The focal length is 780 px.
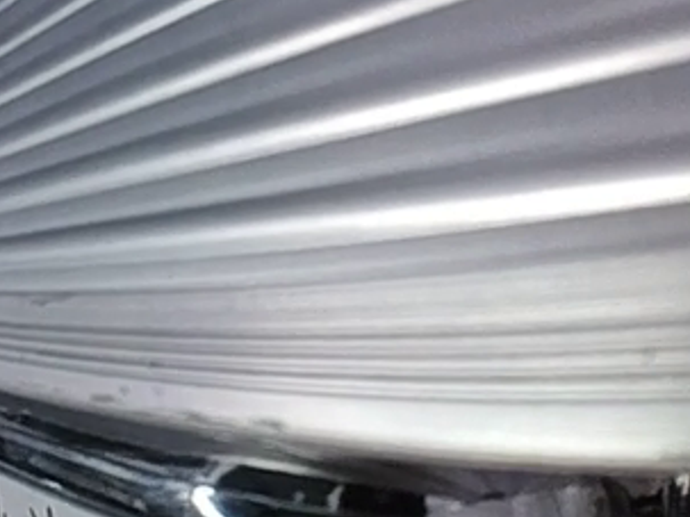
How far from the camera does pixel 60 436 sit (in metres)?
0.066

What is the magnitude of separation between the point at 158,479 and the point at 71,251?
0.018 metres

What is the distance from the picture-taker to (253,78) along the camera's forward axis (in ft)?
0.141

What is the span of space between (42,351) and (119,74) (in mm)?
22

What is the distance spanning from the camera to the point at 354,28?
1.51 inches

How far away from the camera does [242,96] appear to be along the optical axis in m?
0.044

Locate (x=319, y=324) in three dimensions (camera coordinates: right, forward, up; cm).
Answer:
(-0.1, 4.0, -0.3)

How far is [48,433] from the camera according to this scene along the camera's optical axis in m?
0.067

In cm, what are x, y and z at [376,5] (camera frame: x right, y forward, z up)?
(0.2, 3.7, 1.3)

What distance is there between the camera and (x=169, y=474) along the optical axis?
0.183 feet

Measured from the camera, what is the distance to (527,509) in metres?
0.050

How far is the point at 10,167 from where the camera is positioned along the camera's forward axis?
2.44 inches

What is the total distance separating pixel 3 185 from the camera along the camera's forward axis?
63 millimetres

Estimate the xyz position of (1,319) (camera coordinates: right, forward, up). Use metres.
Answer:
(-0.029, 0.062, -0.006)

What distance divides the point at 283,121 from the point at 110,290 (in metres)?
0.019
